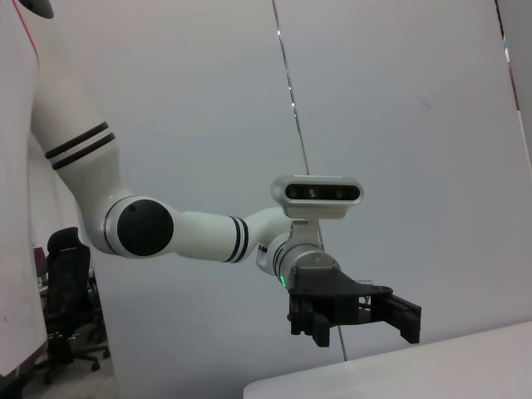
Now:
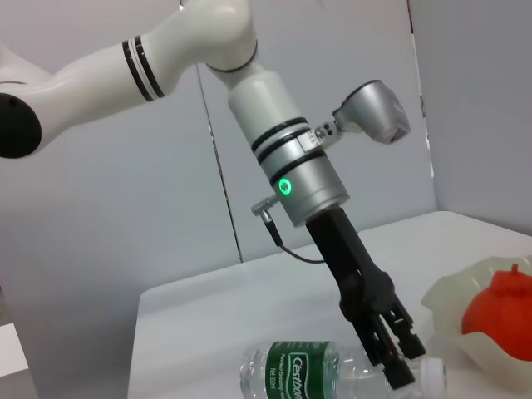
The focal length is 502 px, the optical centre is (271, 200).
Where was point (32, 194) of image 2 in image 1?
[152, 282]
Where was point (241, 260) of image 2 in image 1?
[345, 359]
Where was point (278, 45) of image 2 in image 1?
[385, 144]
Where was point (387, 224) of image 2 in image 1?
[504, 327]
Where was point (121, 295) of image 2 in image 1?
[225, 387]
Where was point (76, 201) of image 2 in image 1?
[190, 289]
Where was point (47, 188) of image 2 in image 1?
[166, 276]
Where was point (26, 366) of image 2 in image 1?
out of view
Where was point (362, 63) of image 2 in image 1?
[470, 160]
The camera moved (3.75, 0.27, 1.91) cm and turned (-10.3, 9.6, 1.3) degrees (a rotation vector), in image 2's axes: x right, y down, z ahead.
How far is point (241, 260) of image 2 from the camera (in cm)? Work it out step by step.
Same point in image 1: (345, 359)
Lens distortion: small
Corrected for the turn = (345, 359) rotated by (10.3, -9.6, -1.3) degrees = (261, 262)
Parallax in x = 261 - 241 = 20 px
Pixels from centre = 261 - 271 = -10 px
Depth = (focal length * move right - pixels from centre * move ahead) / parallax = (502 * 3.75 - (-10) * 1.91) / 20 = (1882.5 - (-19.1)) / 20 = 1901.6 / 20 = 95.1 cm
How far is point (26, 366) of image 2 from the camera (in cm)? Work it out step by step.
Same point in image 1: out of view, so can't triangulate
Estimated depth ~ 94.0 cm
